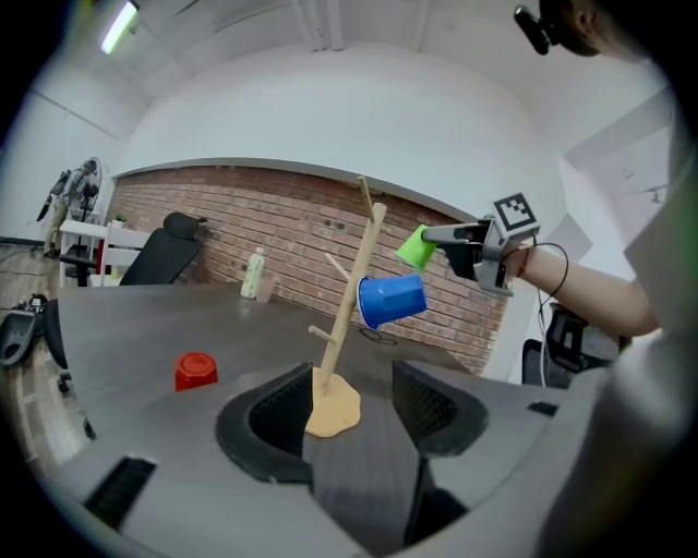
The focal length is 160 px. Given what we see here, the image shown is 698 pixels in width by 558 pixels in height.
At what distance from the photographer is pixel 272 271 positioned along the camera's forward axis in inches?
32.59

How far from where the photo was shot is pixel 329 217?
81.3cm

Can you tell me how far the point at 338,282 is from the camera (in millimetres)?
812

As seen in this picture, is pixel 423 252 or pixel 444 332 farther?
pixel 444 332

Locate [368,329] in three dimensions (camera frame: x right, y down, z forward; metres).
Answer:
(0.078, 0.244, 0.770)

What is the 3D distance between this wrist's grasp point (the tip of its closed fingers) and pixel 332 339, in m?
0.136

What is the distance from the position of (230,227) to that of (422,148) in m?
1.156

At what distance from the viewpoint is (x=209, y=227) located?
0.852 meters

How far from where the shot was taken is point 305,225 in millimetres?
819

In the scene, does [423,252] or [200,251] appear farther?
[200,251]

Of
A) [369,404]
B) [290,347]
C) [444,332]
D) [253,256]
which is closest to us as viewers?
[369,404]

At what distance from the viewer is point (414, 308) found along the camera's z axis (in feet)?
0.624

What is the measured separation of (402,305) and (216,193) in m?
1.329

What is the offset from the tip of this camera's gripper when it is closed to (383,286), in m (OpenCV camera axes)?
(0.031, -0.045, 0.093)

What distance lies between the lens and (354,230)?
808mm

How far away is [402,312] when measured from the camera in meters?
0.194

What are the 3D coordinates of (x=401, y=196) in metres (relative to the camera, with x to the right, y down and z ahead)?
(0.247, -0.408, 0.743)

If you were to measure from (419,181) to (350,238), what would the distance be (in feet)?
1.398

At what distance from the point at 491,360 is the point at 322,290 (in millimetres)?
1087

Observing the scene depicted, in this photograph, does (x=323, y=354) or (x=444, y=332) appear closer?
(x=323, y=354)

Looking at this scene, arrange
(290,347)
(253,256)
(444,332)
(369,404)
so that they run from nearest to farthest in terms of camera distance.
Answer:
1. (369,404)
2. (290,347)
3. (253,256)
4. (444,332)

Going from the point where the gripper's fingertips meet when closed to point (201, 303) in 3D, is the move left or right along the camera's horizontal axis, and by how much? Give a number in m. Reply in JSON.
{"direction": "left", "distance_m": 0.494}

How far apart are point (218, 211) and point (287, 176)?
51.6 cm

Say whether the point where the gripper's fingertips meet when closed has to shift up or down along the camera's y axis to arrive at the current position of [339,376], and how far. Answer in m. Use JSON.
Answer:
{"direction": "down", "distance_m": 0.159}

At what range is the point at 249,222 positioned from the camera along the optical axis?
83.6cm

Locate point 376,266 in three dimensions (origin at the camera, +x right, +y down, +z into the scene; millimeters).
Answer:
(123, -63, 803)

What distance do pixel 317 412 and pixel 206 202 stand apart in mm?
1368
